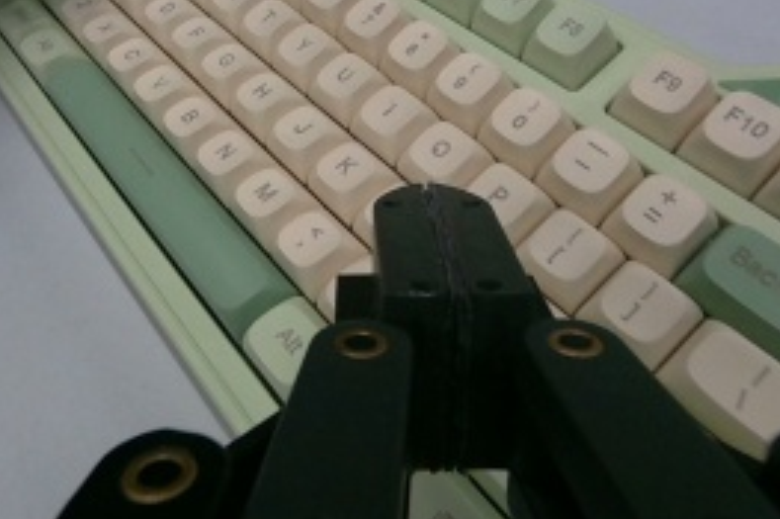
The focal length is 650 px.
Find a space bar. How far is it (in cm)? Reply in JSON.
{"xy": [241, 286], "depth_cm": 14.8}
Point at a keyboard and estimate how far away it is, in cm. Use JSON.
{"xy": [277, 54], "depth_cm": 18.8}
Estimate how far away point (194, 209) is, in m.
0.16
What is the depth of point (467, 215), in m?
0.09
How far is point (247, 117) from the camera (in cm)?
17.7
